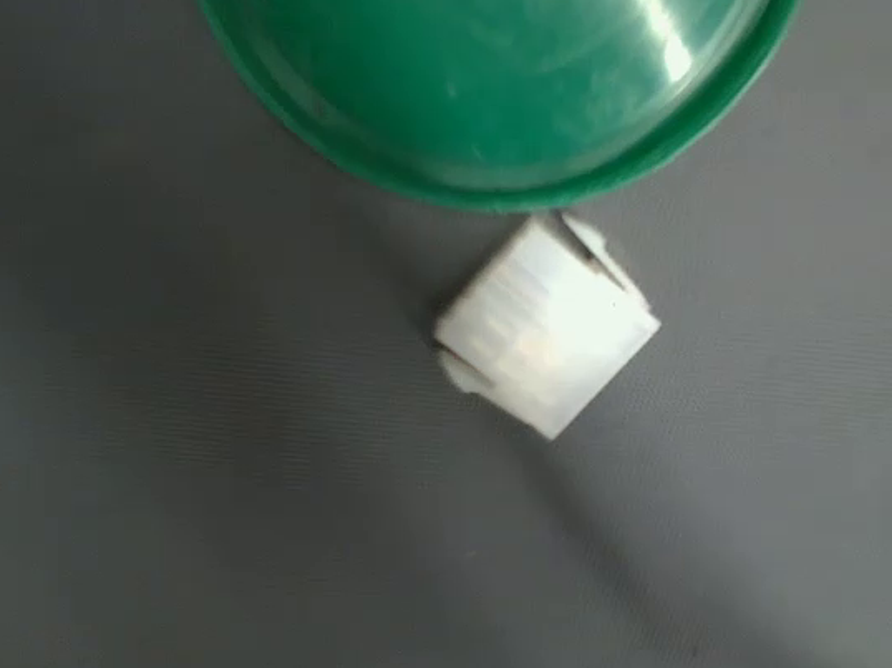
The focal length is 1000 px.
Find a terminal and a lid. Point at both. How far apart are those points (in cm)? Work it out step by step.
Terminal: pixel (547, 327), depth: about 15.1 cm
Lid: pixel (488, 87), depth: about 14.4 cm
Difference in the image plane: about 3.5 cm
Depth difference = 15.1 - 14.4 = 0.7 cm
Total distance = sqrt(difference in the image plane^2 + depth difference^2) = sqrt(3.5^2 + 0.7^2) = 3.6 cm
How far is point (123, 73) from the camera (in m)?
0.15
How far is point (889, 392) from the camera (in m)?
0.17
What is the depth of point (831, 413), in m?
0.17
